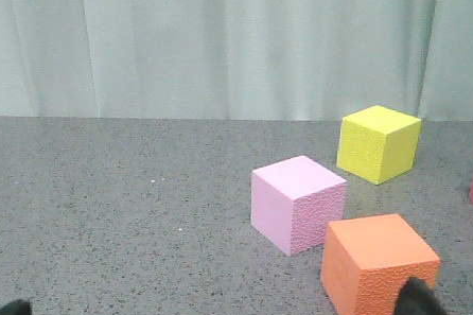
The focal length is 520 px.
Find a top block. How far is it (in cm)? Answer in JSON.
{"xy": [378, 136], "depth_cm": 54.3}
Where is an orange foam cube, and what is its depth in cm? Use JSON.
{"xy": [371, 252], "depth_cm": 36.4}
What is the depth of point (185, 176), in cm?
58.8
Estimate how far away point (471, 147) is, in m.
0.649
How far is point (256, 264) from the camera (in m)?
0.452
